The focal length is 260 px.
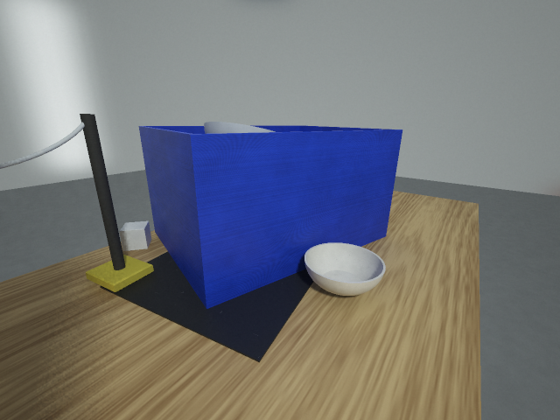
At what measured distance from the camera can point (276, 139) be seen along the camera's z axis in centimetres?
33.8

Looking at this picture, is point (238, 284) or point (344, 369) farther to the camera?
point (238, 284)

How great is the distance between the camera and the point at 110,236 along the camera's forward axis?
0.384m

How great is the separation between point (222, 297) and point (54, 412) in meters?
0.182

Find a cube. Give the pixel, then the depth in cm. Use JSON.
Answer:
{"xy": [136, 235], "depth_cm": 49.1}

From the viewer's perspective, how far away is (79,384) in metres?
0.248

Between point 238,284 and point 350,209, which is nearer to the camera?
point 238,284

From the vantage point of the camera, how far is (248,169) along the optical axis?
0.325 metres

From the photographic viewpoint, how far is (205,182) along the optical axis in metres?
0.297

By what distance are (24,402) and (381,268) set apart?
41.0 centimetres

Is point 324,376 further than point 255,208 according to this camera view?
No

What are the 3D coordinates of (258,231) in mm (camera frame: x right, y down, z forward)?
(-29, 29, 361)

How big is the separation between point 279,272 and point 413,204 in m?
0.574

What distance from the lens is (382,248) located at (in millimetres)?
518

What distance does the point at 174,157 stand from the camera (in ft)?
1.111

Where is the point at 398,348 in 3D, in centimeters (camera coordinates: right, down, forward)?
(13.1, 15.4, 29.2)

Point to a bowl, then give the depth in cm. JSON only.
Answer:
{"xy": [344, 268], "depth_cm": 43.1}

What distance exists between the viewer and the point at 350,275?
0.417 m

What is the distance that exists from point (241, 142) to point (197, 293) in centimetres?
21.8
